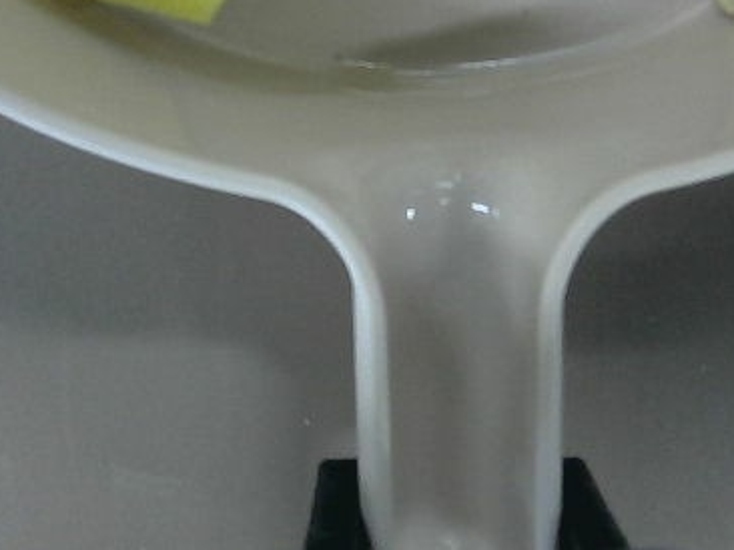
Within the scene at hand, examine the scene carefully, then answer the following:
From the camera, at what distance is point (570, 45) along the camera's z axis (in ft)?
0.607

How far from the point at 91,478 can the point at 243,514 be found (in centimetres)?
3.5

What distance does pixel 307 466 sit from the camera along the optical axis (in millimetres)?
213

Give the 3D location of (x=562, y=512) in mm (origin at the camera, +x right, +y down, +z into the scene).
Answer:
(29, 35, 138)

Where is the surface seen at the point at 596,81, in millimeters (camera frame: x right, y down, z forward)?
(44, -37, 179)

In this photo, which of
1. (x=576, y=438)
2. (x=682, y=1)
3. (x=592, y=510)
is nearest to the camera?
(x=592, y=510)

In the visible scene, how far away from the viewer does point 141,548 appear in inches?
8.57

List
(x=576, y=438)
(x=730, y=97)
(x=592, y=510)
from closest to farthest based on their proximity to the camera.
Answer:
(x=592, y=510) < (x=730, y=97) < (x=576, y=438)

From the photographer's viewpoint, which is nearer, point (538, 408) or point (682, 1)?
point (538, 408)

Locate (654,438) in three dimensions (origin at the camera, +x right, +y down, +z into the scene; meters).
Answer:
(0.066, 0.037, 0.212)

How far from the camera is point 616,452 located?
0.698ft

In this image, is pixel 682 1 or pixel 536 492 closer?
pixel 536 492

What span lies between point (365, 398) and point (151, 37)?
8.4 cm

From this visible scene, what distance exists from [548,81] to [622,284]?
0.158 feet

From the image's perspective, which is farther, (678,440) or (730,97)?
(678,440)

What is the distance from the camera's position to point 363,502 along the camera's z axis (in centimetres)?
14.1

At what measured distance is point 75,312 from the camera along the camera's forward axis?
202mm

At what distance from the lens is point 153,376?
20.6 centimetres

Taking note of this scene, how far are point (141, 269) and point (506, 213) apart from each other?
0.085m

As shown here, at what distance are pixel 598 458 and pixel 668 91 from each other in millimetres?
87

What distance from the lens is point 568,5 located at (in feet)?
0.601

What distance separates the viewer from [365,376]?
0.484ft
